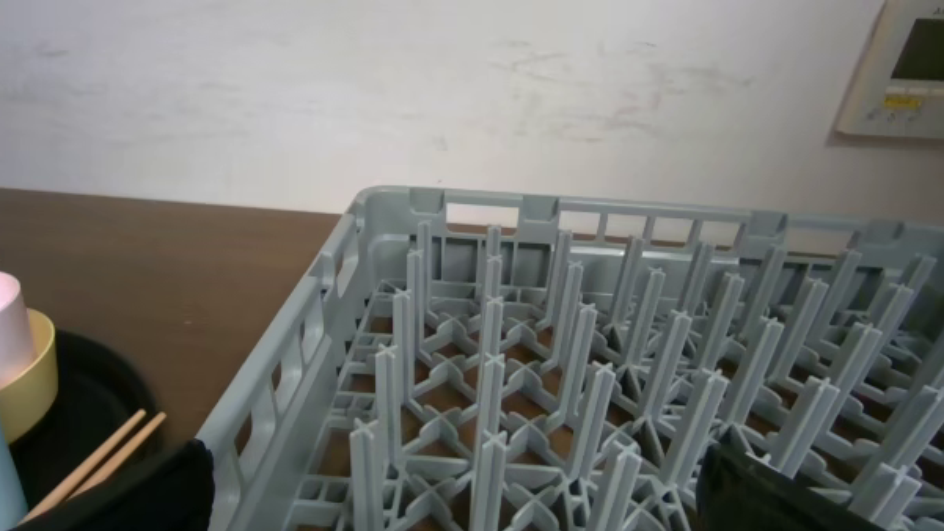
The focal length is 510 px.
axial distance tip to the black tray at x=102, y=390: 21 cm.
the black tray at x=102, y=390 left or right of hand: Left.
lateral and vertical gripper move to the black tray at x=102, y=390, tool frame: Left 24 cm, down 14 cm.
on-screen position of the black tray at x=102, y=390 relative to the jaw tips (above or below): Above.
